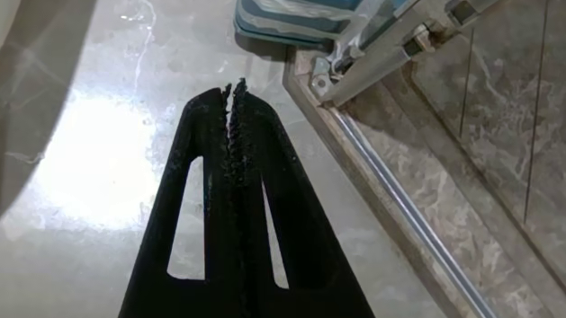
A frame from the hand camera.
depth at the surface at (489, 293) (centimeters) = 59.6
the surface at (534, 80) depth value (centimeters) = 66.0
more remote of the surface at (553, 120) and the surface at (337, 49) = surface at (553, 120)
the surface at (432, 314) depth (centimeters) = 63.1
